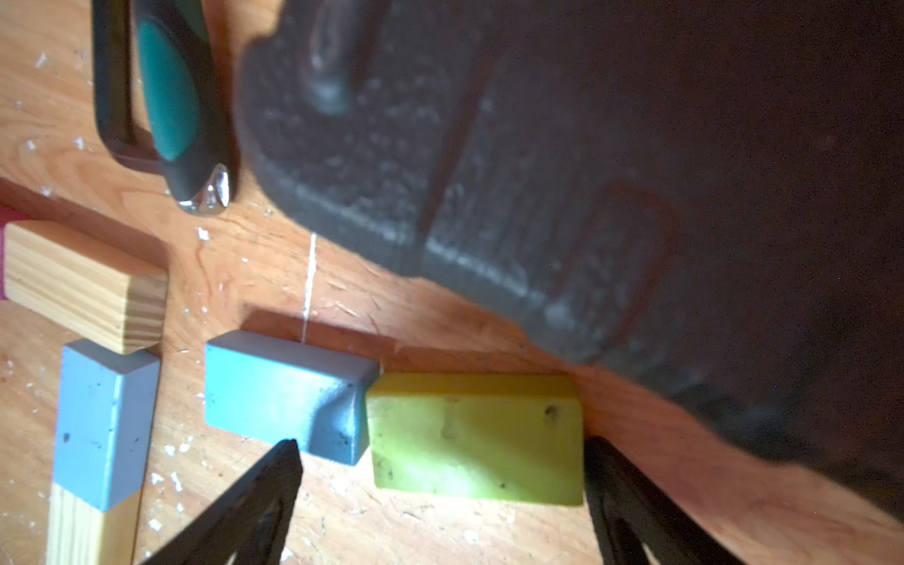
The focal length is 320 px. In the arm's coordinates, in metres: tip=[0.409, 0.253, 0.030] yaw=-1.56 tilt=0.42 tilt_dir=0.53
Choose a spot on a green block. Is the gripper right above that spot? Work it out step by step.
Green block: pixel (474, 440)
Going straight down, the gripper lands at: (444, 456)
Offset right in the image ≈ 0.009 m
Offset up in the image ≈ 0.006 m
Image right, in the arm's axes = (cos(yaw), sin(yaw)) = (cos(-1.56), sin(-1.56)) = (0.011, -1.000)
Image up, in the arm's axes = (-sin(yaw), cos(yaw)) = (1.000, 0.011)
Move = offset right × image right + offset up × image up = 0.009 × (0.011, -1.000) + 0.006 × (1.000, 0.011) = (0.006, -0.009) m
Goal = tip + move = (0.409, 0.253) + (0.006, -0.009) = (0.415, 0.244) m
Length of the move = √(0.006² + (-0.009)²) = 0.011 m
Lined up (within 0.02 m)? 0.011 < 0.02, so yes
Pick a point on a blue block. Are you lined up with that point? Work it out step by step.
Blue block: pixel (273, 385)
Going straight down, the gripper lands at: (444, 456)
Offset right in the image ≈ -0.057 m
Offset up in the image ≈ 0.016 m
Image right, in the arm's axes = (cos(yaw), sin(yaw)) = (cos(-1.56), sin(-1.56)) = (0.011, -1.000)
Image up, in the arm's axes = (-sin(yaw), cos(yaw)) = (1.000, 0.011)
Move = offset right × image right + offset up × image up = -0.057 × (0.011, -1.000) + 0.016 × (1.000, 0.011) = (0.015, 0.057) m
Goal = tip + move = (0.409, 0.253) + (0.015, 0.057) = (0.424, 0.310) m
Length of the move = √(0.015² + 0.057²) = 0.059 m
Lined up (within 0.02 m)? 0.059 ≥ 0.02, so no
